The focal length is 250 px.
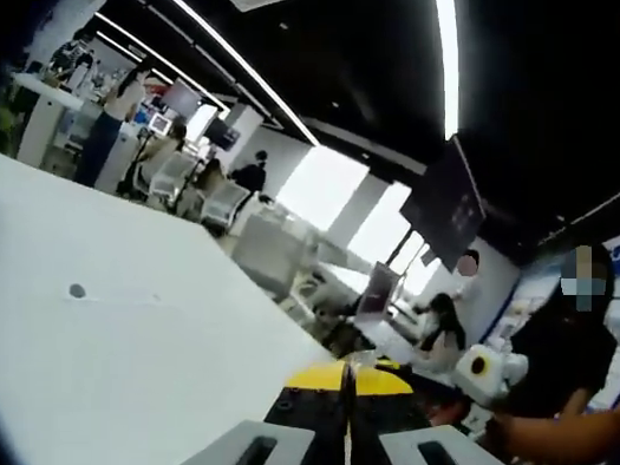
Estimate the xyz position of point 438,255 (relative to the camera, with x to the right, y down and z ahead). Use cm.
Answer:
(53.9, 9.4, 95.3)

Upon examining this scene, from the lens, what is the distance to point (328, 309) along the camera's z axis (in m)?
2.30

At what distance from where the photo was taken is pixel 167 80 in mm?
4910

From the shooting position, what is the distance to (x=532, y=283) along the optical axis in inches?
101.48

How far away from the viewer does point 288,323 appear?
0.81 meters

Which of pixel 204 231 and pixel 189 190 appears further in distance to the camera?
pixel 189 190

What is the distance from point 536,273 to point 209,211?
476.0cm

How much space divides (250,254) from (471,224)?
1.24 metres

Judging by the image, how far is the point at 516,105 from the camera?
144.9cm

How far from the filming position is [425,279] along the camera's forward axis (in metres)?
4.06

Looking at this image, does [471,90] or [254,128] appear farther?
[254,128]

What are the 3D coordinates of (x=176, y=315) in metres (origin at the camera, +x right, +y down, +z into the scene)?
(-0.316, 0.183, 0.498)

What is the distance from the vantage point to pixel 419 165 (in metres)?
3.95

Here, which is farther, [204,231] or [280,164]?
[280,164]

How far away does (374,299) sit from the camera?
0.96m

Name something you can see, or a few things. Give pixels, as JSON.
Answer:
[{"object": "table", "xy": [100, 342]}]

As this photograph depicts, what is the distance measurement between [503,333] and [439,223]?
303.7 cm

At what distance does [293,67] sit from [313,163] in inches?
101.87
